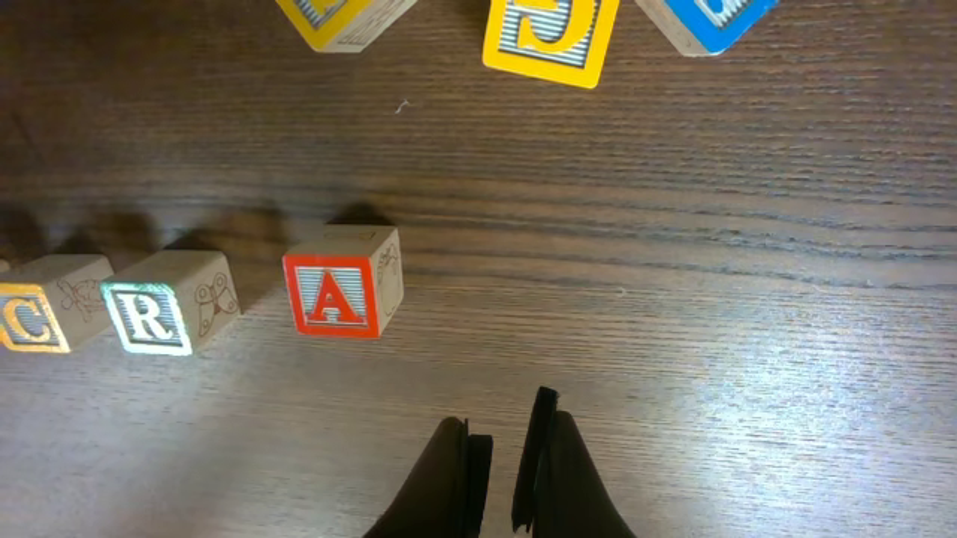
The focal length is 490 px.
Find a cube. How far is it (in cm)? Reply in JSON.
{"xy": [344, 268], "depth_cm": 15.4}
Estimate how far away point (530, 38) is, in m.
0.12
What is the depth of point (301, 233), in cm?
18.6
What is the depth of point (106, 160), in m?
0.19
